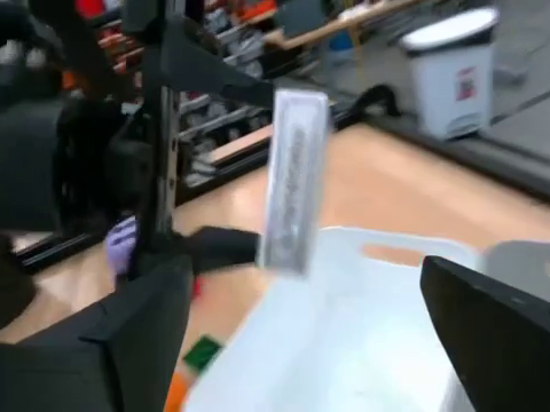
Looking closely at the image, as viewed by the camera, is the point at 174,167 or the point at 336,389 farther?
the point at 336,389

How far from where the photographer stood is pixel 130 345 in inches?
2.68

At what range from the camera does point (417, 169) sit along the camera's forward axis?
50.2 centimetres

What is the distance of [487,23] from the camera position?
1773mm

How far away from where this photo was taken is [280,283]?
29.3 cm

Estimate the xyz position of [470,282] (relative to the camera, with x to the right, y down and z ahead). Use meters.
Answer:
(0.045, 0.018, 0.085)

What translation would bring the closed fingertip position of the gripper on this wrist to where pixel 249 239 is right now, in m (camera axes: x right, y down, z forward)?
(-0.024, -0.002, 0.085)

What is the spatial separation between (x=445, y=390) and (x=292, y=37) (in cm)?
217.1

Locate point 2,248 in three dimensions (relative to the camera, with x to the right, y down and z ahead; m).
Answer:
(-0.372, 0.059, 0.503)

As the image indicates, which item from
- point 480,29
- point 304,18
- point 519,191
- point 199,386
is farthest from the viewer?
point 304,18

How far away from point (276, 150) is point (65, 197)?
0.083 metres

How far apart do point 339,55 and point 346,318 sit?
3830mm

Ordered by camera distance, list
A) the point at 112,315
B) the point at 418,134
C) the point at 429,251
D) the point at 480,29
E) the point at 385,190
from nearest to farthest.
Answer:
the point at 112,315 → the point at 429,251 → the point at 385,190 → the point at 418,134 → the point at 480,29

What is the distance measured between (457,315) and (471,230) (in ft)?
1.083

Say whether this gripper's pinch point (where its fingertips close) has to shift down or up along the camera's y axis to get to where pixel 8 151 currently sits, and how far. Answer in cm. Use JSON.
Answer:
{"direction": "up", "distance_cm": 3.8}

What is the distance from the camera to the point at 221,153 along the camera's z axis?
748 millimetres

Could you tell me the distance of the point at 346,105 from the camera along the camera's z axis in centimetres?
70.5

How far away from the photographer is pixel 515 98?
7.444ft

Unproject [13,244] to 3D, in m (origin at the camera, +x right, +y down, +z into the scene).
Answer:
(-0.380, 0.056, 0.534)

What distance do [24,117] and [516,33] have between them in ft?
13.001

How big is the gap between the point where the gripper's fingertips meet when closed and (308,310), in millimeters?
231

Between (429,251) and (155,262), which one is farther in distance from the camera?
(429,251)

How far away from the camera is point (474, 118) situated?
2061 millimetres

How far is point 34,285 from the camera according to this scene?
1.834 feet

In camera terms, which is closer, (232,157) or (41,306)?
(41,306)

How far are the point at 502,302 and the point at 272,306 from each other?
221mm

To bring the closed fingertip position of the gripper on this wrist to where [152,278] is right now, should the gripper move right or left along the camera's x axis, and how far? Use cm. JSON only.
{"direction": "left", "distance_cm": 3.9}
